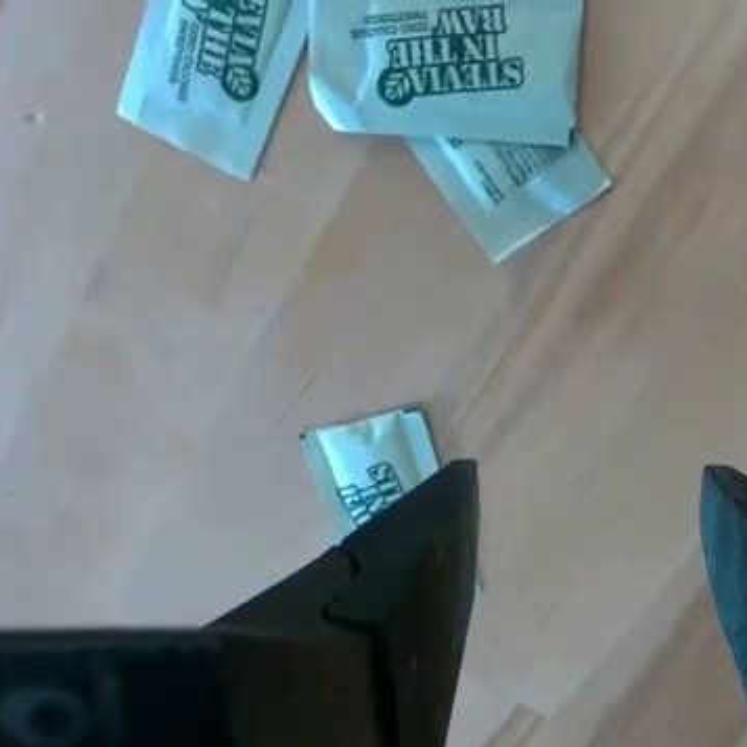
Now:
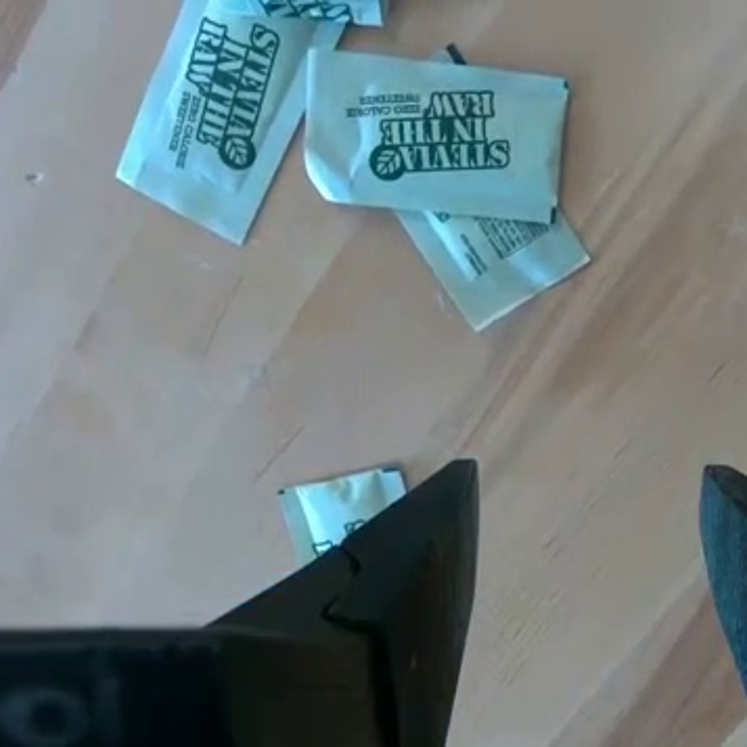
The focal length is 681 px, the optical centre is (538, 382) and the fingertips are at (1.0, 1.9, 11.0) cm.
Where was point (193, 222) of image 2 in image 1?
[198, 159]
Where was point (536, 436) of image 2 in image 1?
[559, 371]
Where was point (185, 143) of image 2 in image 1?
[185, 74]
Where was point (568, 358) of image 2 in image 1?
[591, 289]
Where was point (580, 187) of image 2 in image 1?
[599, 106]
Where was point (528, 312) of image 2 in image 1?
[548, 242]
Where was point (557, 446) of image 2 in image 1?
[581, 382]
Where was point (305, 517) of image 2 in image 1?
[327, 461]
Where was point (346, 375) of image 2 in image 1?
[362, 314]
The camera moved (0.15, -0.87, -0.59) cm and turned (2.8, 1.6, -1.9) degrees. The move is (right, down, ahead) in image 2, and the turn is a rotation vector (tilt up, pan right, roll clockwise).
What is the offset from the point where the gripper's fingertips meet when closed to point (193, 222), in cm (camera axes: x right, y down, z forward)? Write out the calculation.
Match in image 1: (198, 159)
Lens distortion: small
Corrected for the turn = (198, 159) rotated by (-2.8, -1.6, 1.9) degrees = (186, 181)
Parallax in y = 181 - 222 = -41 px
Pixels from centre = 181 - 382 = -201 px
Depth = (focal length × move down - pixels from centre × move ahead) / parallax = (681 × (-0.87) - (-201) × (-0.59)) / (-41) = (-592.47 - 118.59) / (-41) = -711.06 / (-41) = 17.3 cm
Right of the camera = (x - centre x) × depth / focal length = (193 - 538) × 17.3 / 681 = -8.8 cm
Down from the camera = (y - centre y) × depth / focal length = (222 - 382) × 17.3 / 681 = -4.1 cm
Offset = (right, down, depth) - fingertips = (-8.8, -4.1, 17.3) - (1.0, 1.9, 11.0) = (-9.8, -6.0, 6.3) cm
Would the fingertips close on that exact spot? no
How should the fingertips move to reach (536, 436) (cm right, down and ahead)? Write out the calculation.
Match in image 1: (559, 371)
Lens distortion: small
Corrected for the turn = (559, 371) rotated by (-2.8, -1.6, 1.9) degrees = (540, 405)
Parallax in y = 405 - 436 = -31 px
Pixels from centre = 405 - 382 = 23 px
Depth = (focal length × move down - pixels from centre × move ahead) / parallax = (681 × (-0.87) - 23 × (-0.59)) / (-31) = (-592.47 - (-13.57)) / (-31) = -578.9 / (-31) = 18.7 cm
Right of the camera = (x - centre x) × depth / focal length = (536 - 538) × 18.7 / 681 = -0.1 cm
Down from the camera = (y - centre y) × depth / focal length = (436 - 382) × 18.7 / 681 = 1.5 cm
Offset = (right, down, depth) - fingertips = (-0.1, 1.5, 18.7) - (1.0, 1.9, 11.0) = (-1.1, -0.4, 7.7) cm
Would the fingertips close on that exact spot? no
